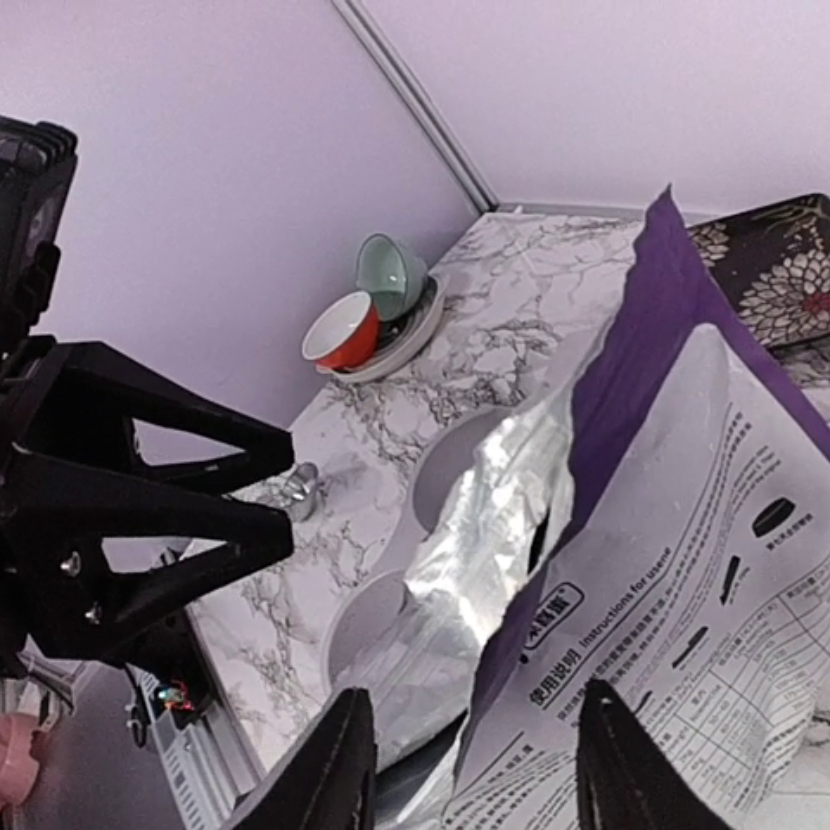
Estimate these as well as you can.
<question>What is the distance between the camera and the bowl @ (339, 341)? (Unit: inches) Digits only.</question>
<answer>30.8</answer>
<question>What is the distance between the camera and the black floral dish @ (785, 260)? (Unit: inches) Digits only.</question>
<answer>19.3</answer>
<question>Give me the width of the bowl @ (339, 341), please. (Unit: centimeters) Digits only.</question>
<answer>10.3</answer>
